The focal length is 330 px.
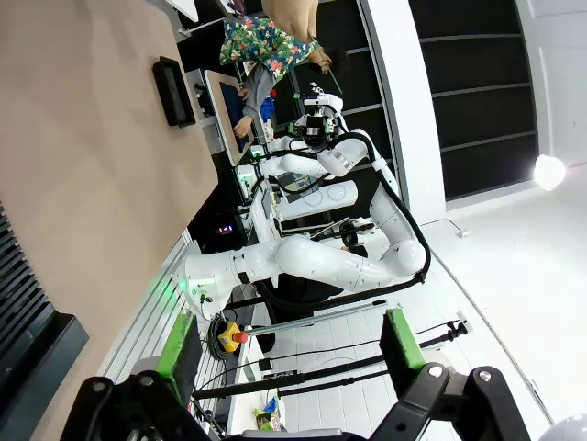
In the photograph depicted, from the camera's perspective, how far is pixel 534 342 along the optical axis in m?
2.28

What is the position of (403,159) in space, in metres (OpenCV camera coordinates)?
(1.610, -0.964, 4.604)

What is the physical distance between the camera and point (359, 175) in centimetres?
493.7

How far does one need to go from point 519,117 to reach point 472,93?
1081 mm

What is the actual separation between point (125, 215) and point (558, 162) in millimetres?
3237

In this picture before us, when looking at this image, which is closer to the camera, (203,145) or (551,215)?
(203,145)

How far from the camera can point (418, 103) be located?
429.8 centimetres

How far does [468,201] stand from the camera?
5.00 meters

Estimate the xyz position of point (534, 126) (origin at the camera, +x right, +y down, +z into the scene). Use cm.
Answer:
(427.1, -175.2, 458.8)

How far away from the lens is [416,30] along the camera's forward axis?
4019 mm

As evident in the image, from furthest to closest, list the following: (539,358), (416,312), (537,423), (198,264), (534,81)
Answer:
(534,81) → (416,312) → (539,358) → (537,423) → (198,264)

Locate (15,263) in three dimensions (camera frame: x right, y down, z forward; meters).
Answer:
(-0.249, 0.034, 0.222)

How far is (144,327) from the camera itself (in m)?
0.69

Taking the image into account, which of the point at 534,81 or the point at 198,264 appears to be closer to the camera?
the point at 198,264

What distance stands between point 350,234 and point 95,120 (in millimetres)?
1760

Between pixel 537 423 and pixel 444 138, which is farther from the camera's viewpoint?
pixel 444 138

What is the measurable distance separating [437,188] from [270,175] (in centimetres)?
361.0

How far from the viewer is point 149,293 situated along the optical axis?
752 mm

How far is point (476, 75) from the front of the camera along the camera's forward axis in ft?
14.07

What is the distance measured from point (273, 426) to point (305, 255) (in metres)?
0.66

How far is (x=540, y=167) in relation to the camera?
2.46 meters

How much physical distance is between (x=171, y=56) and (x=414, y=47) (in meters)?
4.28

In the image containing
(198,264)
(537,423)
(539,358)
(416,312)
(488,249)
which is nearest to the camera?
(198,264)
